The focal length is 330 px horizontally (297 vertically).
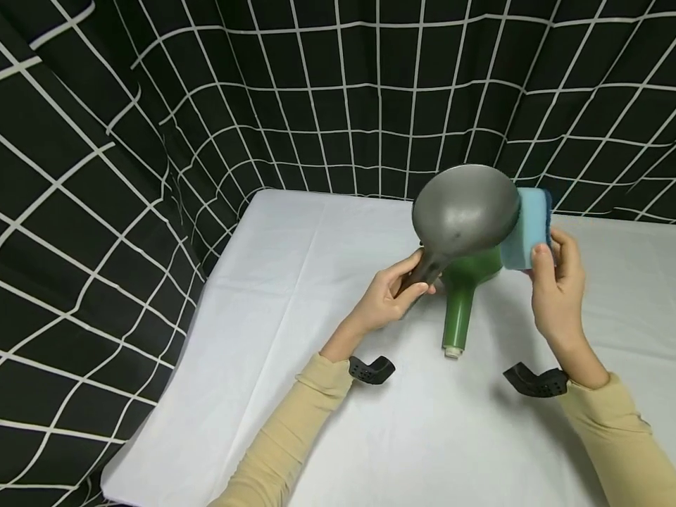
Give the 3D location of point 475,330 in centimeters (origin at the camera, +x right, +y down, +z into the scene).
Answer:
(20.8, 12.9, 50.0)

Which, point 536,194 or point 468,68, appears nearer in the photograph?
point 536,194

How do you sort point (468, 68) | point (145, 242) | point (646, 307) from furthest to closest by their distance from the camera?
point (646, 307)
point (468, 68)
point (145, 242)

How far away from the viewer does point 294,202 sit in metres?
0.708

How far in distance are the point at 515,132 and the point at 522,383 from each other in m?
0.388

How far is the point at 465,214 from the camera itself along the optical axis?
36.7 centimetres

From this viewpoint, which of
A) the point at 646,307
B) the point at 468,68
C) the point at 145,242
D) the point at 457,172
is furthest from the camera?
the point at 646,307

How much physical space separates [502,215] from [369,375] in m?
0.260

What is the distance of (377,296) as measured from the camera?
403 millimetres

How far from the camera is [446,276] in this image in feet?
1.720

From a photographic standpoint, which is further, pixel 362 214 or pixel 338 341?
pixel 362 214

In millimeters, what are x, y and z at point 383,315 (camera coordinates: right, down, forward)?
(55, 82, 396)

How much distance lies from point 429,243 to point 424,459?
0.969 ft

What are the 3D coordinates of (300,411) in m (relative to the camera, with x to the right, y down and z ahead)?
(-0.042, 0.197, 0.379)

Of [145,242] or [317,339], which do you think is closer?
[145,242]

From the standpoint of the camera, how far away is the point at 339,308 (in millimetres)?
550

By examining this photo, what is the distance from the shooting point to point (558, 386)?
0.347 metres

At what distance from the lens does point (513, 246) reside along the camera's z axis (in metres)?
0.382

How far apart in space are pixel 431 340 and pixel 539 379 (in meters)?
0.165

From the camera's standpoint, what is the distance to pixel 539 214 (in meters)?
0.358

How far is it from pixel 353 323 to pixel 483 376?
0.213 meters

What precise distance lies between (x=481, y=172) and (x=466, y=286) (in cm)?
22.2

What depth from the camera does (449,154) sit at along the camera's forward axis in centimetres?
56.2
